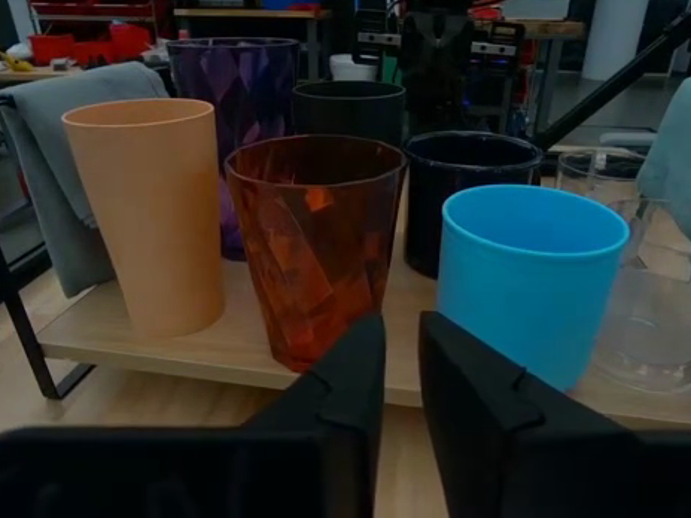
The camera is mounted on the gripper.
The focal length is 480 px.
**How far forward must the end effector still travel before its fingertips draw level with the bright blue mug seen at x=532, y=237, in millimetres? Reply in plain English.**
Only counting the approach direction, the bright blue mug seen at x=532, y=237 is forward of the fingertip plane by 170 mm.

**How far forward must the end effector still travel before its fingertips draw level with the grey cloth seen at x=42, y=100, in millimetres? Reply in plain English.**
Only counting the approach direction, the grey cloth seen at x=42, y=100 is forward of the fingertip plane by 190 mm.

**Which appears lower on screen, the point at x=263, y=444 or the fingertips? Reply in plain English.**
In the image, the point at x=263, y=444 appears lower than the fingertips.

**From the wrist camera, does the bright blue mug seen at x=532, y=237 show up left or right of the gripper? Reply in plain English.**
Relative to my fingers, the bright blue mug seen at x=532, y=237 is on my right.

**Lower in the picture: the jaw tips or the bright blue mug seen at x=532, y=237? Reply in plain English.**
In the picture, the jaw tips appear lower than the bright blue mug seen at x=532, y=237.

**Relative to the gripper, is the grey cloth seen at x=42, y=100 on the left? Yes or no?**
Yes

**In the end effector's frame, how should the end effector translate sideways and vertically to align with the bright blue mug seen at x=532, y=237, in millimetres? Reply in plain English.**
The alignment correction needed for the bright blue mug seen at x=532, y=237 in the tool frame is 86 mm to the right and 31 mm down.

